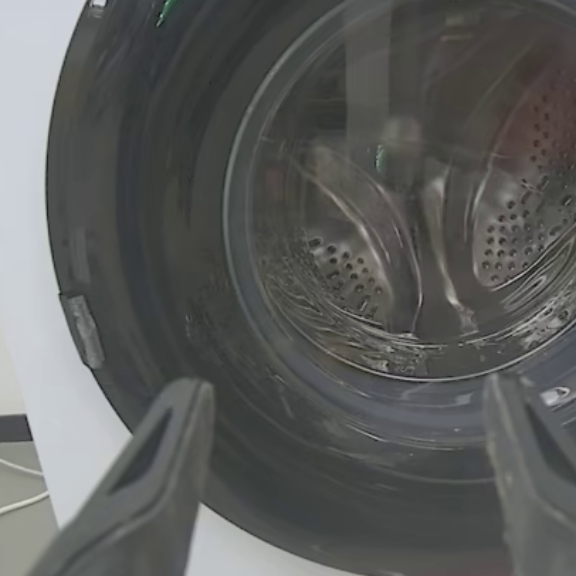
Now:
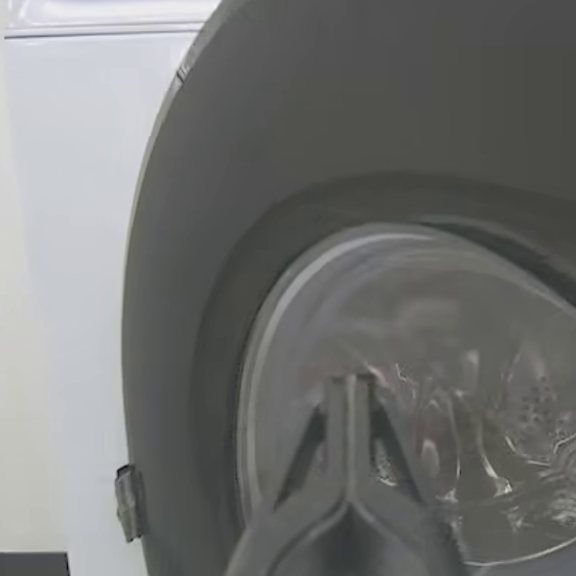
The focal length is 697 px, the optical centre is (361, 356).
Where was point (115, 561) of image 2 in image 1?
[74, 399]
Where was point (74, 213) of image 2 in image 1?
out of view
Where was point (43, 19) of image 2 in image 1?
out of view
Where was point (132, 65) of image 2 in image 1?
out of view
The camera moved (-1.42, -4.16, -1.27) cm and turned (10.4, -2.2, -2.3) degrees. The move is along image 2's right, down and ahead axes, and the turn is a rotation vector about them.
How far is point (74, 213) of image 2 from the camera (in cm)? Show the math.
Match in image 1: out of view, so can't triangulate
Depth: about 42.4 cm
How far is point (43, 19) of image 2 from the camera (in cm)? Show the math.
Match in image 1: out of view, so can't triangulate
Depth: about 39.6 cm
